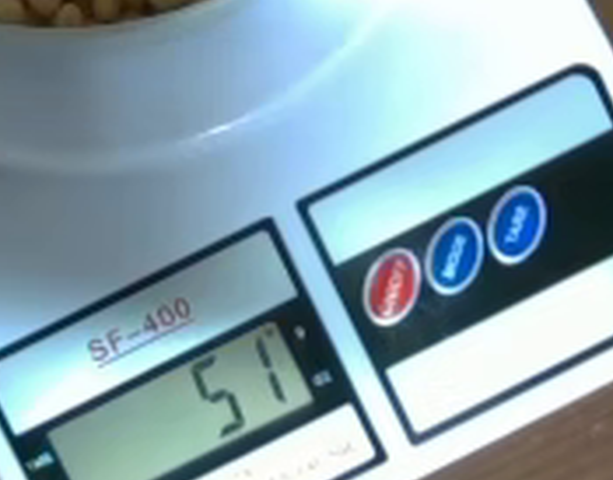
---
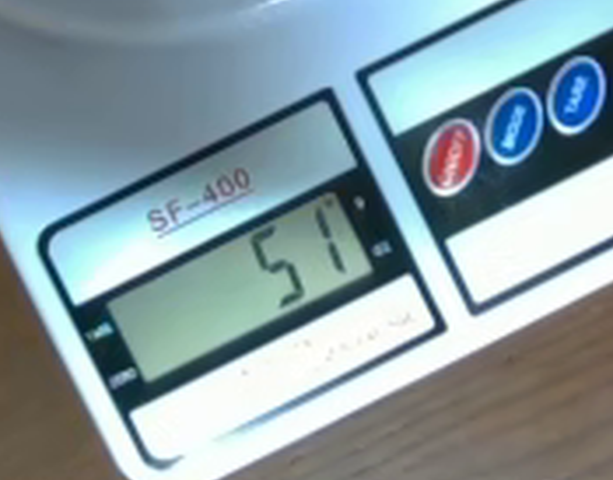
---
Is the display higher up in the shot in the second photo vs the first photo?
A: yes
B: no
A
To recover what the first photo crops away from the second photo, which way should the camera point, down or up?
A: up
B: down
B
